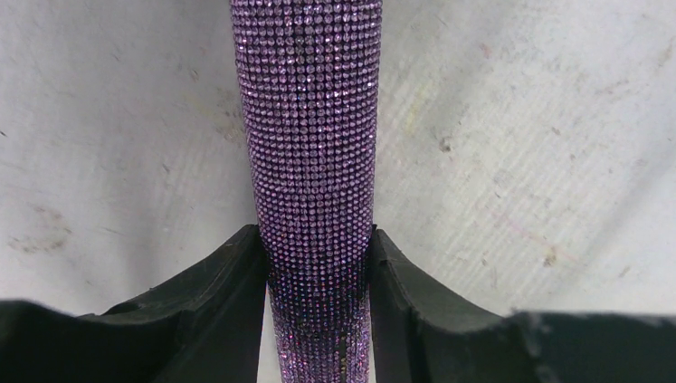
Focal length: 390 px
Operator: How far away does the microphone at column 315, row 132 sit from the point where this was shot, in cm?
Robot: Roughly 10.7 cm from the viewpoint.
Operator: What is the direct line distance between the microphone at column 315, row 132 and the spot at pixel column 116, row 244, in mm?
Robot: Looks like 103 mm.
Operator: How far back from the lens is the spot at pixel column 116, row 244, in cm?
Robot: That's 15.4 cm.
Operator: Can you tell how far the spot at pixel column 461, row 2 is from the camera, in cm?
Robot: I'd say 13.1 cm.
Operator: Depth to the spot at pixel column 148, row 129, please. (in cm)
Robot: Depth: 13.7 cm.
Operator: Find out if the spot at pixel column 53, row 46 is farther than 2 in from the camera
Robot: Yes.
